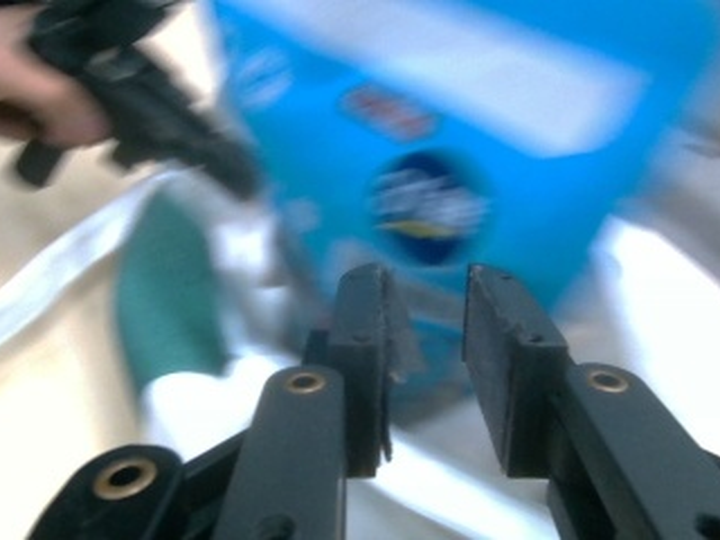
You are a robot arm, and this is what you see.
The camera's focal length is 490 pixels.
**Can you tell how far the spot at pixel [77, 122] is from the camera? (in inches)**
10.1 in

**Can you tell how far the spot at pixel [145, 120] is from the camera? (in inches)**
10.4 in

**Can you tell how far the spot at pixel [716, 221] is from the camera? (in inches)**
67.7 in

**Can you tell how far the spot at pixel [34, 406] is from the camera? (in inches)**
10.5 in

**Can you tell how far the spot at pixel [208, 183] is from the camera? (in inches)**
12.0 in

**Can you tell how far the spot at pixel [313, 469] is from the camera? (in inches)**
2.2 in

